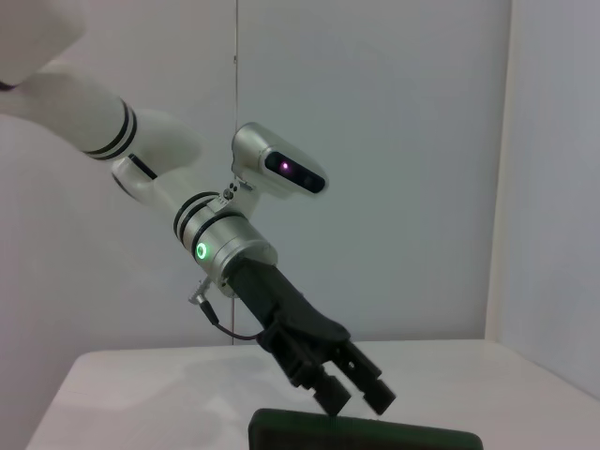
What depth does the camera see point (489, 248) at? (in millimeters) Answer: 818
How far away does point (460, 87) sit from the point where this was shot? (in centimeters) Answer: 77.5
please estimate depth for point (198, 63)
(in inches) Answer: 27.6
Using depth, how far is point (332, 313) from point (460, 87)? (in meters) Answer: 0.354
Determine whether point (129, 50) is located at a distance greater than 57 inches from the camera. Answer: No
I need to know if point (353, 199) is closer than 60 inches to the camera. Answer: Yes
